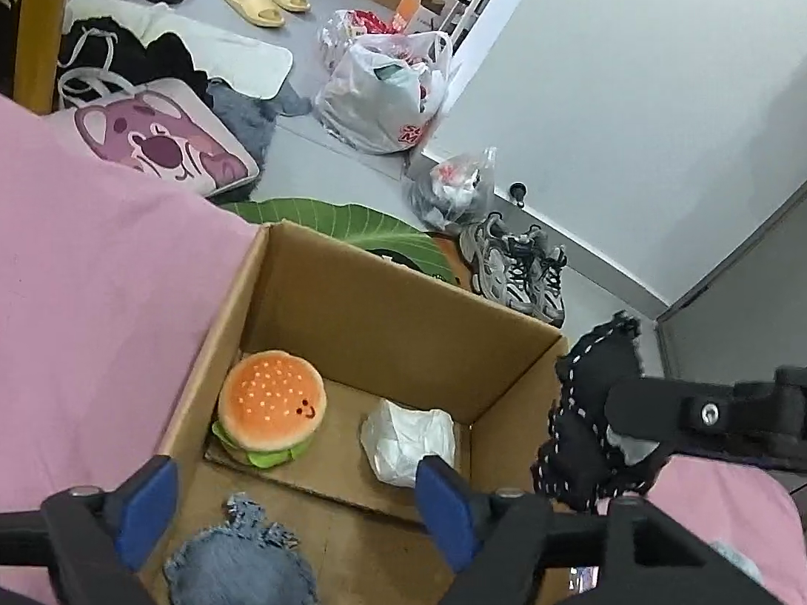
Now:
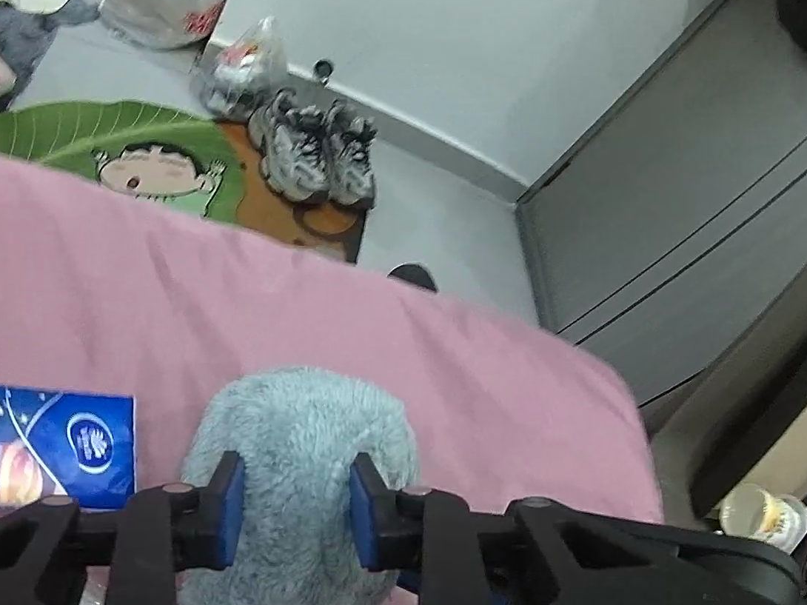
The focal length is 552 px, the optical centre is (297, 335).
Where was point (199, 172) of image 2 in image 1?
hidden
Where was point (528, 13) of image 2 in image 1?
[692, 156]
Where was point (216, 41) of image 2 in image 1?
[428, 154]
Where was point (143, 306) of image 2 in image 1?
hidden
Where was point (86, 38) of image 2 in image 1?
[304, 133]
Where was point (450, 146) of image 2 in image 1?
[612, 268]
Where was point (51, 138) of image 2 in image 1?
hidden
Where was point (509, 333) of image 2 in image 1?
[747, 471]
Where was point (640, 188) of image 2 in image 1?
[769, 318]
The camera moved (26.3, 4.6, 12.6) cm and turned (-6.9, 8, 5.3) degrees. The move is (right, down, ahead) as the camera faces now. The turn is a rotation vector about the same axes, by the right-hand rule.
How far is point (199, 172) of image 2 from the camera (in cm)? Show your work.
In image 1: hidden, so can't triangulate
Estimated depth: about 95.1 cm
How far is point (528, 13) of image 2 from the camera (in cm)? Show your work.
In image 1: (692, 156)
Lens distortion: too large to triangulate
Estimated depth: about 95.2 cm
